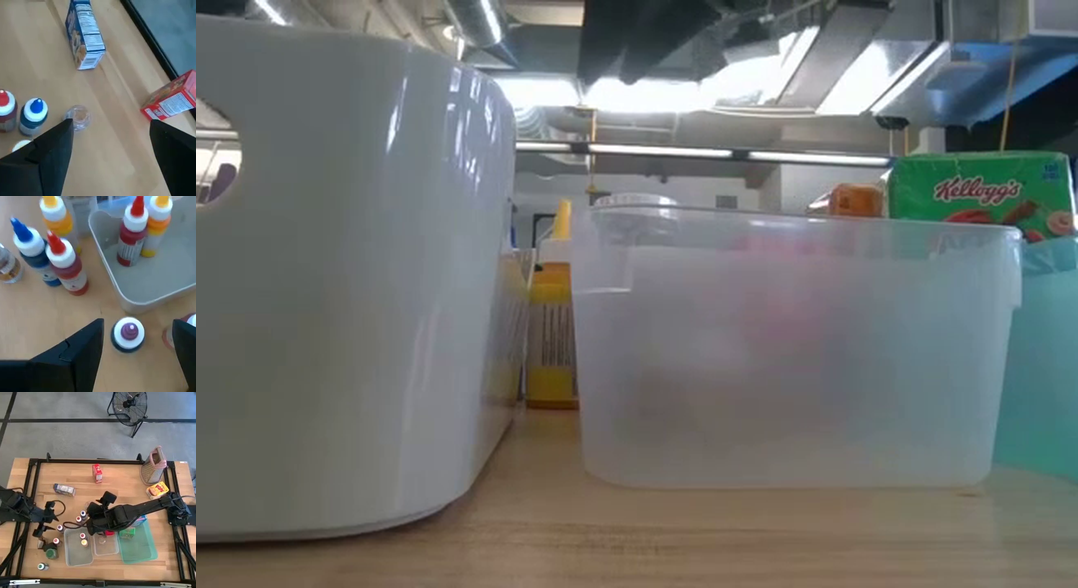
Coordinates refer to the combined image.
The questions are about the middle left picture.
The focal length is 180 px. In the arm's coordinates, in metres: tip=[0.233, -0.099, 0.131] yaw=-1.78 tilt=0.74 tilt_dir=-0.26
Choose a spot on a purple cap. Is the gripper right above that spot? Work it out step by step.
Purple cap: pixel (128, 333)
Where the gripper would land: (131, 337)
Gap right in the picture ≈ -0.002 m
Gap up in the picture ≈ 0.003 m
Picture right, in the arm's axes = (cos(yaw), sin(yaw)) = (cos(-1.78), sin(-1.78)) = (-0.208, -0.978)
Picture up, in the arm's axes = (-sin(yaw), cos(yaw)) = (0.978, -0.208)
Move = gap right * picture right + gap up * picture up = -0.002 * (-0.208, -0.978) + 0.003 * (0.978, -0.208) = (0.003, 0.001) m
Target = tip + move = (0.233, -0.099) + (0.003, 0.001) = (0.236, -0.098) m
Distance to move = sqrt(0.003^2 + 0.001^2) = 0.003 m
Lined up (within 0.02 m)? 0.003 < 0.02, so yes
